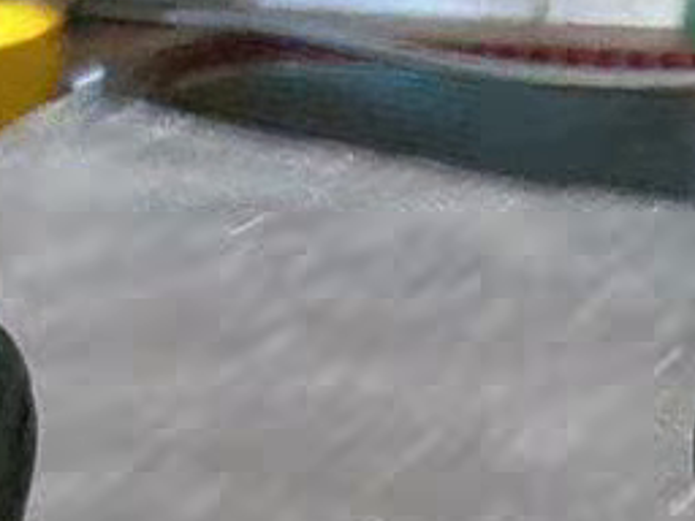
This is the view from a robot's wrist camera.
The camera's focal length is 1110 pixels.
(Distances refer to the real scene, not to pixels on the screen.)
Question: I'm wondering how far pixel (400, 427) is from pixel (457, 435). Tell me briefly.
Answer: About 0.013 meters.

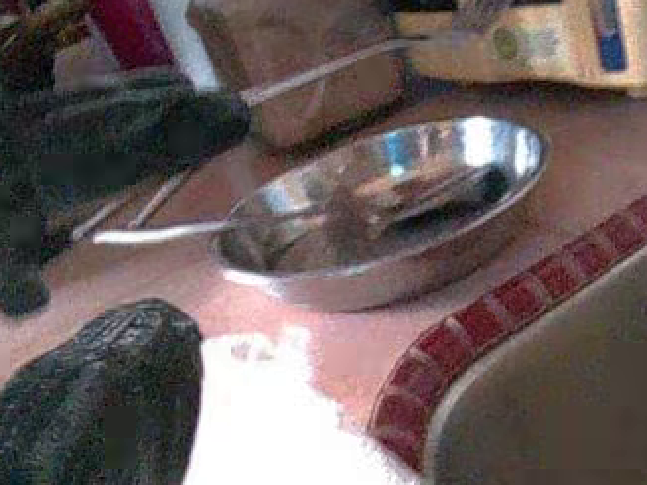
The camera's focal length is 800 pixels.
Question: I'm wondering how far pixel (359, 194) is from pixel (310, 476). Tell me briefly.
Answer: About 0.226 meters.

